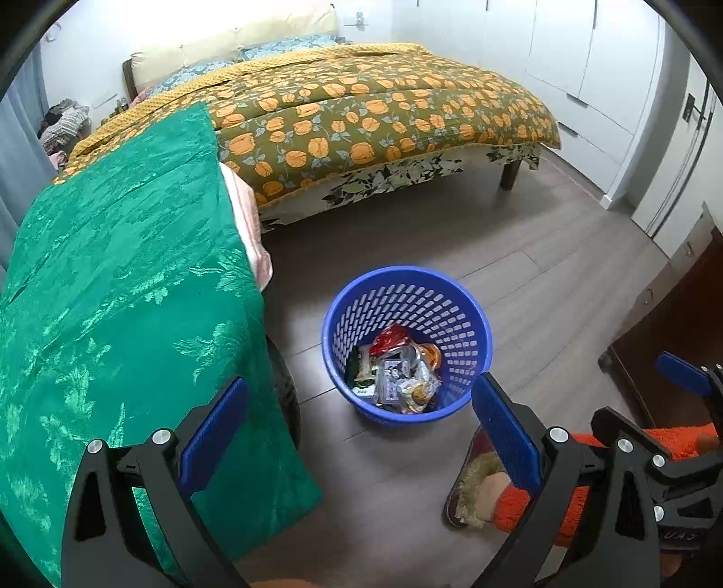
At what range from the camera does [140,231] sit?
21.5cm

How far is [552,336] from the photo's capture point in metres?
0.65

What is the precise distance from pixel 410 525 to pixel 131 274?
62.8cm

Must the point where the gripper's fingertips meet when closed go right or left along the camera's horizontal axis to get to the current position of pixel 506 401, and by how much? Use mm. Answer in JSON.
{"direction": "right", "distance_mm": 52}

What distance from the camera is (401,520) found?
43.8 cm

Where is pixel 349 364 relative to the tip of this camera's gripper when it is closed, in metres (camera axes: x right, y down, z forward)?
(-0.022, 0.088, 0.409)

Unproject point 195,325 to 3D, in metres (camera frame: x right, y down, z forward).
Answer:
(-0.104, 0.014, 0.151)

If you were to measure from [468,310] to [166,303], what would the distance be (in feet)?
1.35

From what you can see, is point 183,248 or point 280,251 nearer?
point 183,248

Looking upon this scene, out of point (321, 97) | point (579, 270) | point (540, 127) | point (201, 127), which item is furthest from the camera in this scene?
point (579, 270)

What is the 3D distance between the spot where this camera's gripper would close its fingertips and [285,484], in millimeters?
118

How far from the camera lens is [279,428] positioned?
0.17m

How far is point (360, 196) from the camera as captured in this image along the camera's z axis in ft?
2.33

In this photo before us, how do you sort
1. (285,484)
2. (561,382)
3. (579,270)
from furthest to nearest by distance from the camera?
1. (579,270)
2. (561,382)
3. (285,484)

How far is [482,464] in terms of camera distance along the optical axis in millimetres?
399

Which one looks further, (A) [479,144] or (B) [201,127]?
(A) [479,144]

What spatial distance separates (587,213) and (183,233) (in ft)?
5.20

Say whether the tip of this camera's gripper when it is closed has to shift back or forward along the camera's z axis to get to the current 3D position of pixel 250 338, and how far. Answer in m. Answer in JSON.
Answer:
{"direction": "forward", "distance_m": 0.030}

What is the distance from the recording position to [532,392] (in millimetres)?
572

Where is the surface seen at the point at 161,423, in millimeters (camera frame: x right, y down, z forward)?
(-114, 69, 117)

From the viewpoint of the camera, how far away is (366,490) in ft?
1.57

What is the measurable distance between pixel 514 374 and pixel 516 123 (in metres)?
0.74

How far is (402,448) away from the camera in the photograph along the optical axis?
525 millimetres

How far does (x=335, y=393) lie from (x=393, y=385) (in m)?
0.15

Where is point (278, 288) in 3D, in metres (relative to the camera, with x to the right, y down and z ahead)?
(-0.230, -0.039, 0.743)

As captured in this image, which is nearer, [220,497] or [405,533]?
[220,497]

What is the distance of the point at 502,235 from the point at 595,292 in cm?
42.7
